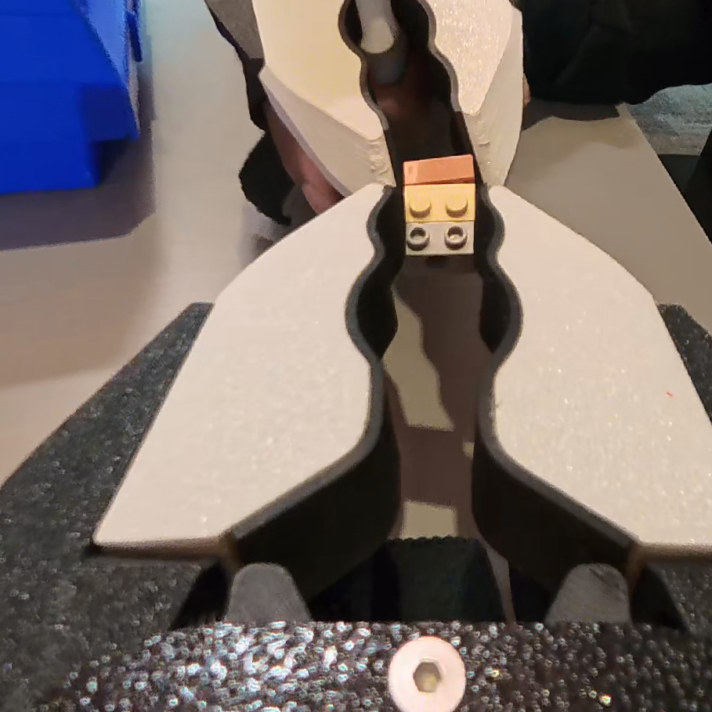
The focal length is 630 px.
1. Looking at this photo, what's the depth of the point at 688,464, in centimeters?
6.9
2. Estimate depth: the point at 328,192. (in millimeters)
175
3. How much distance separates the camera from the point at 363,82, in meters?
0.147
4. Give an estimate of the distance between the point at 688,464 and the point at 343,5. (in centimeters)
14.4
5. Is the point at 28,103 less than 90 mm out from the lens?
no
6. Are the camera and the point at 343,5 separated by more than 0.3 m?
no
